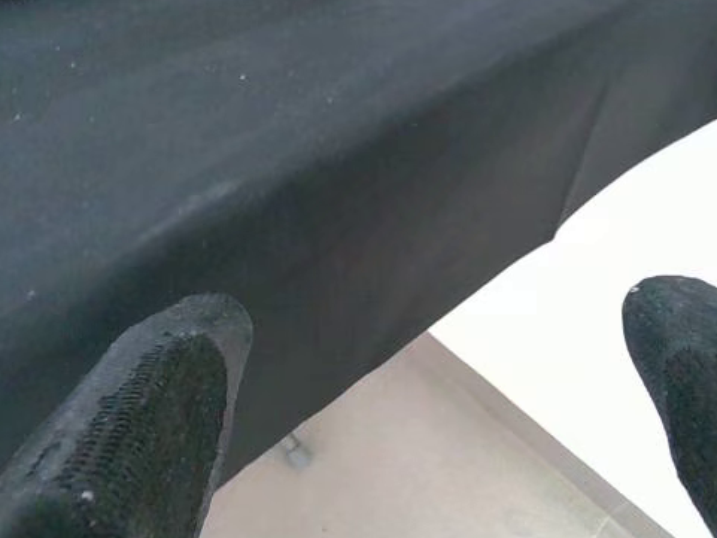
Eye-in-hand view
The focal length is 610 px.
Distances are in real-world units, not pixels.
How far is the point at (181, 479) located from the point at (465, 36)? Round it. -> approximately 16cm
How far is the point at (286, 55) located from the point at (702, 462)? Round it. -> approximately 14cm
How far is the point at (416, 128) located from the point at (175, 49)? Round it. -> approximately 7cm
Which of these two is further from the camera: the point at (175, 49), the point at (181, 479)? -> the point at (175, 49)
